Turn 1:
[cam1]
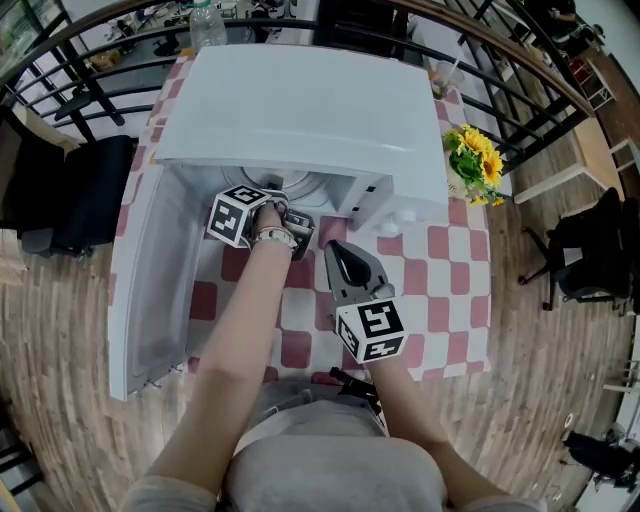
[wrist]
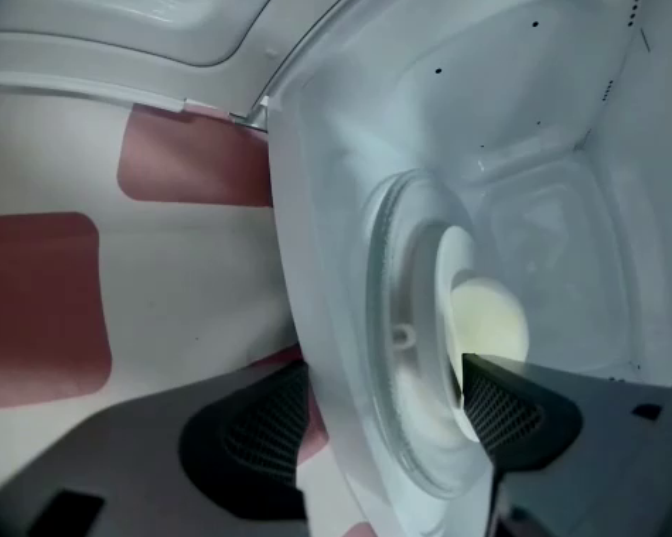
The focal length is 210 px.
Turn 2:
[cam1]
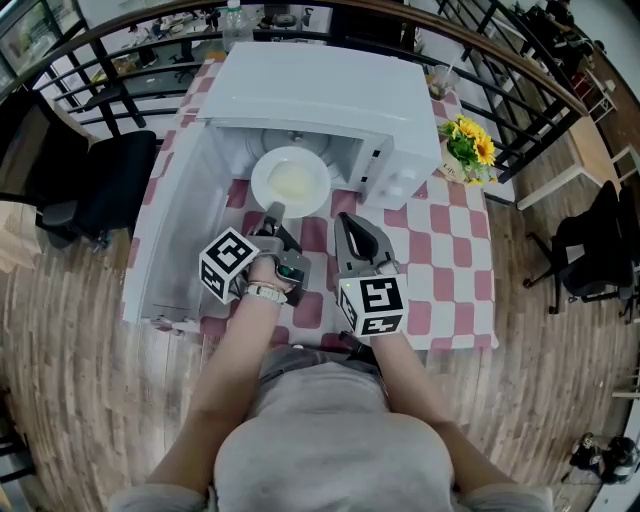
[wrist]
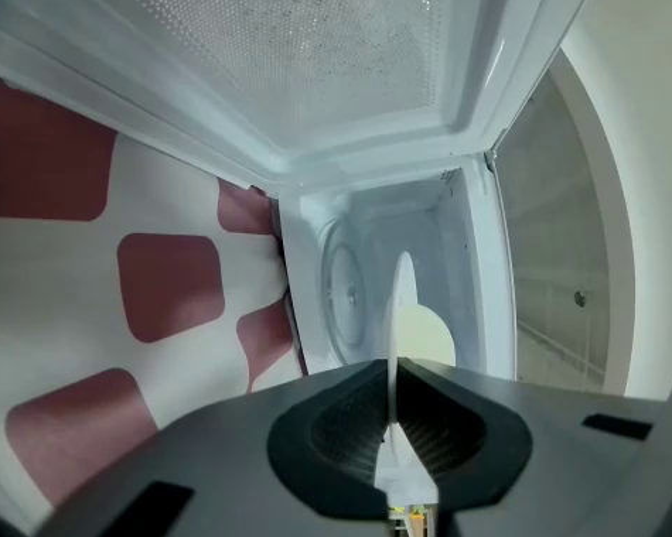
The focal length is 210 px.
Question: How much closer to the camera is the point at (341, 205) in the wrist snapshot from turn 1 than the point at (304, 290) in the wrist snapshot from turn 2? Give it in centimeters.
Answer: 15cm.

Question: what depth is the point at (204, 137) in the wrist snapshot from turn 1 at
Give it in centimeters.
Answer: 10cm.

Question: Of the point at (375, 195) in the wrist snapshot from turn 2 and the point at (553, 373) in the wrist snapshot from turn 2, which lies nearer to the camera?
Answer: The point at (375, 195) in the wrist snapshot from turn 2.

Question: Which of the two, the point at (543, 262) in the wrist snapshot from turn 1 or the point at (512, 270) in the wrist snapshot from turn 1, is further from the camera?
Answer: The point at (512, 270) in the wrist snapshot from turn 1.

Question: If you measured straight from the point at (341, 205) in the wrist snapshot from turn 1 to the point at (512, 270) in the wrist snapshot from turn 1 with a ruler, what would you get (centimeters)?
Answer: 25cm.

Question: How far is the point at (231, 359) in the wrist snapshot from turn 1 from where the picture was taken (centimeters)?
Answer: 9cm.

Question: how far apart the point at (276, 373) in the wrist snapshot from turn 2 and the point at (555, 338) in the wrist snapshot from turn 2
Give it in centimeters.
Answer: 395cm.

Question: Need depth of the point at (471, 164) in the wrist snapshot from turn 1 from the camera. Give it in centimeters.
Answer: 19cm.

